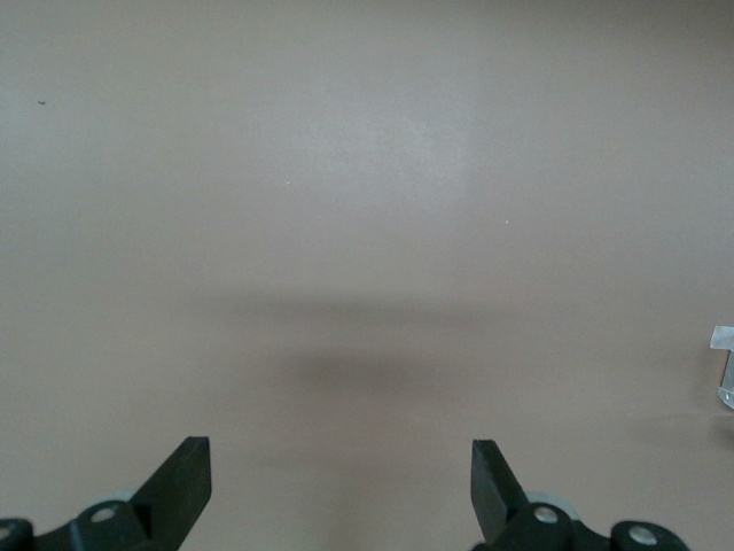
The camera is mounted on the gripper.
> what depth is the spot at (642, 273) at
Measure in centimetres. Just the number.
55.5
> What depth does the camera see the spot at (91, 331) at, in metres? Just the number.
0.573
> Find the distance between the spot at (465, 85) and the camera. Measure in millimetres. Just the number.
525
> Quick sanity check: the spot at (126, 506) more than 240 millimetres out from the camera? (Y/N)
N
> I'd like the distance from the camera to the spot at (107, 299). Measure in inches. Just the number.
22.3
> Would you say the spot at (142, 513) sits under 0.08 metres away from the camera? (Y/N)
N
